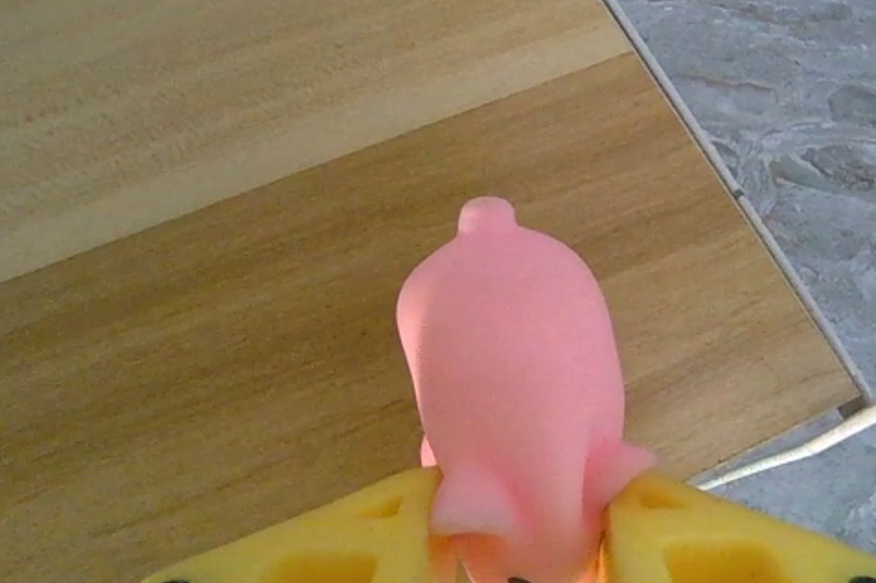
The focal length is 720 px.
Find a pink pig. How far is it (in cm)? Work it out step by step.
Location: (503, 319)
Edge pixels: (422, 420), (622, 387)
Size in pixels = sqrt((622 - 422)**2 + (420 - 387)**2) = 203 px
True size ~ 2.5 cm
Distance from the camera = focal length * true size / size in pixels = 720 * 2.5 / 203 = 8.9 cm
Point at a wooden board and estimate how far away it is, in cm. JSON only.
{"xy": [242, 34], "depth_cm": 15.1}
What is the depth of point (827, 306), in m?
0.296
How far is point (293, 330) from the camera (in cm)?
12.3
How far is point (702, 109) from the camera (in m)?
0.338
